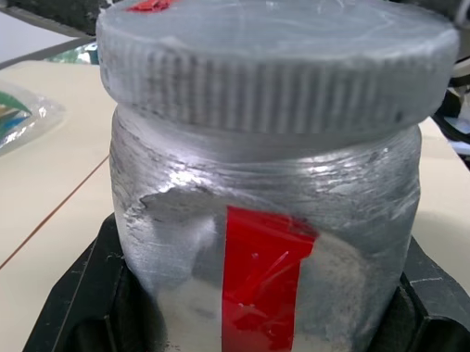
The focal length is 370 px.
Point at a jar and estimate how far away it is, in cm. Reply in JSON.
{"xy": [266, 260], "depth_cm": 5.4}
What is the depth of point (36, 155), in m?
0.37
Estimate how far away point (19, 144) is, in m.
0.37
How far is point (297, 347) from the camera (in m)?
0.06
